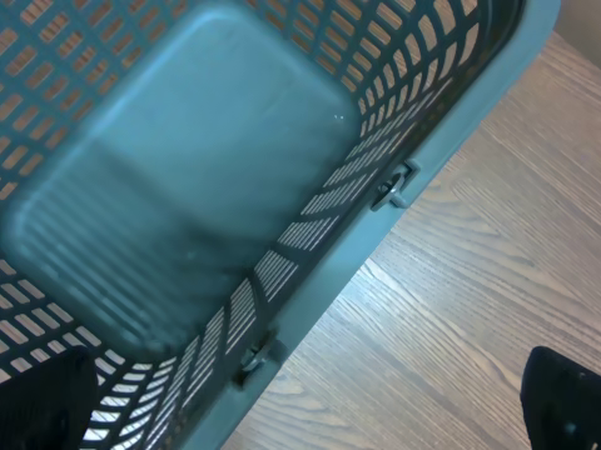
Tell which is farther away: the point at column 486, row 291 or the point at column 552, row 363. The point at column 486, row 291
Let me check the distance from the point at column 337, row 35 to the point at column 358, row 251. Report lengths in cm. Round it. 26 cm
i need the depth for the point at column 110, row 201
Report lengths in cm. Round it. 44 cm
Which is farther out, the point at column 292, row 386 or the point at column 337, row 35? The point at column 292, row 386
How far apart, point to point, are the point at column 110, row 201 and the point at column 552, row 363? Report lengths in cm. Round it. 44 cm
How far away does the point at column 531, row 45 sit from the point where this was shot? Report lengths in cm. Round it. 19 cm
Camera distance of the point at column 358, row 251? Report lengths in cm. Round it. 19 cm
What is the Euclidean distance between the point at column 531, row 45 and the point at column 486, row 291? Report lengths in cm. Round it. 35 cm
